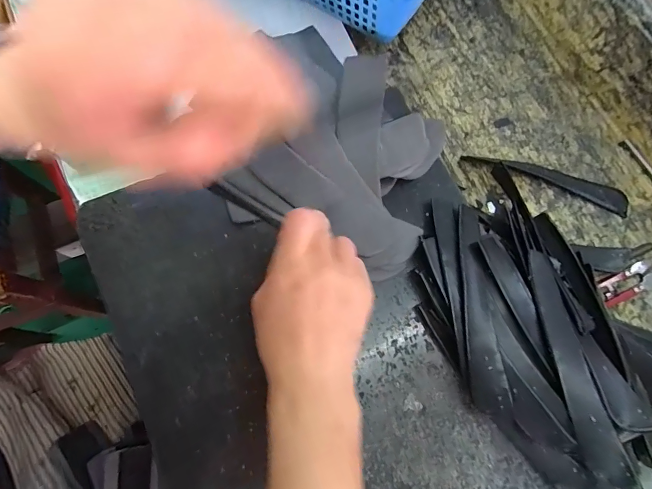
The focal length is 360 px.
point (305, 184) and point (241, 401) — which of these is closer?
point (241, 401)

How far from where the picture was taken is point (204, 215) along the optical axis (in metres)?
0.295

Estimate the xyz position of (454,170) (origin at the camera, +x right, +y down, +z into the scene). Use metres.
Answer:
(0.127, -0.074, 0.352)

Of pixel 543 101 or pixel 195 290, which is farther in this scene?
pixel 543 101

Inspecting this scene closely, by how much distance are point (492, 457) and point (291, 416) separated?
0.164 metres

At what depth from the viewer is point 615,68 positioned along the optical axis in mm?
350

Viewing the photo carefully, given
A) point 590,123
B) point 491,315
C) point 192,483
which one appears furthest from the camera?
point 590,123

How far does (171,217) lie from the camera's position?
0.967 feet

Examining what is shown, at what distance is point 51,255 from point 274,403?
0.855 meters

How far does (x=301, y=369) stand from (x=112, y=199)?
0.706 feet

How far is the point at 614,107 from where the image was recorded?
36.5 cm

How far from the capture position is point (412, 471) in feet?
0.829

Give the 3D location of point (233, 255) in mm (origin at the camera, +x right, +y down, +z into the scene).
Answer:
(-75, 9, 288)

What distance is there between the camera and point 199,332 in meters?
0.272

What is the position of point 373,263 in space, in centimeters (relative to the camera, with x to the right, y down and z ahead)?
(3.8, 1.5, 28.4)

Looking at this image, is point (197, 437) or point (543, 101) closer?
point (197, 437)

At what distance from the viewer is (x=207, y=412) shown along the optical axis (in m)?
0.255

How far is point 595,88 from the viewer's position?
37.4 cm

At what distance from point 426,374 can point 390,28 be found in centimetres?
30.3

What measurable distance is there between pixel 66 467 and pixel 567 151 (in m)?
0.536

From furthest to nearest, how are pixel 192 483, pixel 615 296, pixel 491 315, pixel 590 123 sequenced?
pixel 590 123 → pixel 615 296 → pixel 491 315 → pixel 192 483

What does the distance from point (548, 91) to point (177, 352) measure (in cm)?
44.4

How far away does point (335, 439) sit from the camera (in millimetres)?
190
